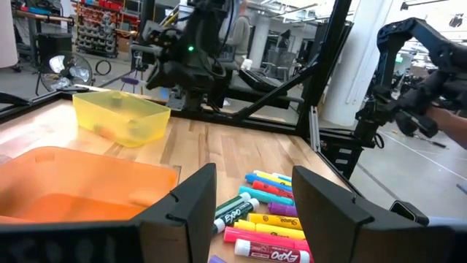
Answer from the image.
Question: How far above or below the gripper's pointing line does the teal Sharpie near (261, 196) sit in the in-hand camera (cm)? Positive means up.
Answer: -17.9

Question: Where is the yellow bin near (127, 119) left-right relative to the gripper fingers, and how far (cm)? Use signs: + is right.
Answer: -22.0

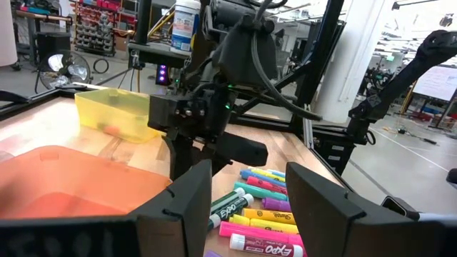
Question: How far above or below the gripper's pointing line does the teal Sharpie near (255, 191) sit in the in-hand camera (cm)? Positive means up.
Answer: -17.9

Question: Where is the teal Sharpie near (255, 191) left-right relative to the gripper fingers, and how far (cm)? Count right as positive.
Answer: 3.3

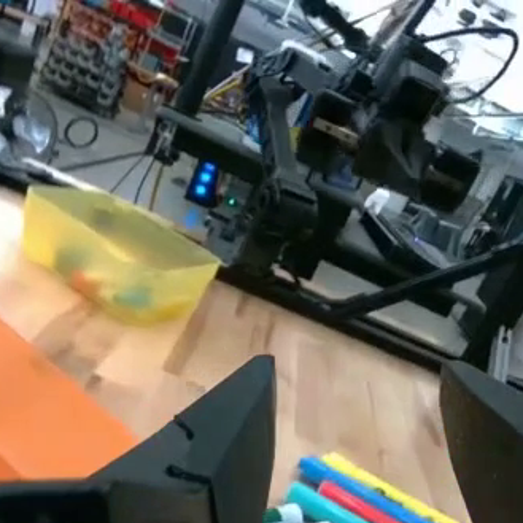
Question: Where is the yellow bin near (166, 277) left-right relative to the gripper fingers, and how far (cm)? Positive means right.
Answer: -15.7

